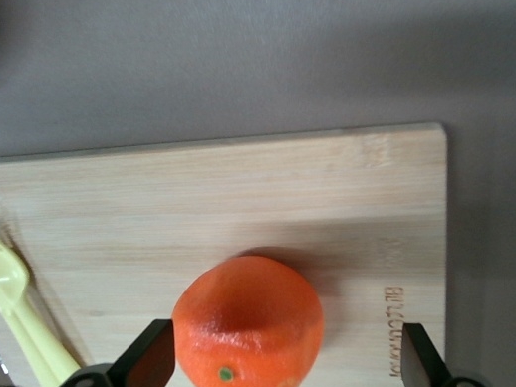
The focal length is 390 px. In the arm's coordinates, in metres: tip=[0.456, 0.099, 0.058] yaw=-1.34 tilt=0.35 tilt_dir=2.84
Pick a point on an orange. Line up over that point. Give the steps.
Orange: pixel (250, 331)
Going straight down, the gripper lands at: (295, 322)
Offset right in the picture: about -0.018 m
Offset up in the picture: about 0.002 m
Picture right, in the arm's axes = (cos(yaw), sin(yaw)) = (cos(-1.34), sin(-1.34)) = (0.229, -0.973)
Picture up, in the arm's axes = (-sin(yaw), cos(yaw)) = (0.973, 0.229)
Move = offset right * picture right + offset up * picture up = -0.018 * (0.229, -0.973) + 0.002 * (0.973, 0.229) = (-0.002, 0.018) m
New position = tip + move = (0.456, 0.099) + (-0.002, 0.018) = (0.454, 0.117) m
Distance to move = sqrt((-0.002)^2 + 0.018^2) = 0.018 m
Lined up already (within 0.02 m)? 0.018 < 0.02, so yes
